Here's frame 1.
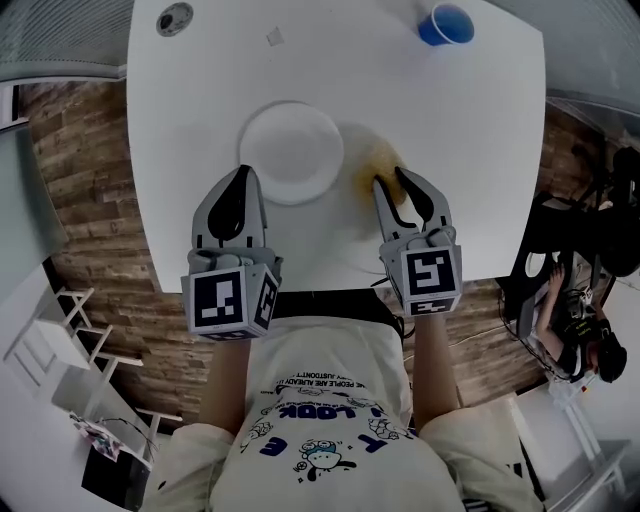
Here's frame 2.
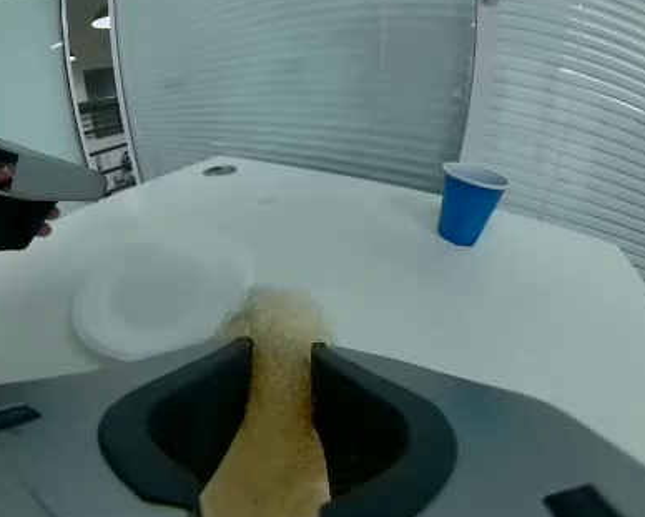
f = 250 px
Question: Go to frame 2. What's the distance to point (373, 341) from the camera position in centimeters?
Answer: Maybe 17 cm.

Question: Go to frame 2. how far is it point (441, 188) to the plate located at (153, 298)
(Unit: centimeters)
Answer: Looks like 45 cm.

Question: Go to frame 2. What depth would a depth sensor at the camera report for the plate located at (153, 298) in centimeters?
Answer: Close to 18 cm.

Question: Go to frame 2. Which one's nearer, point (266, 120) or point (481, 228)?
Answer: I'd say point (481, 228).

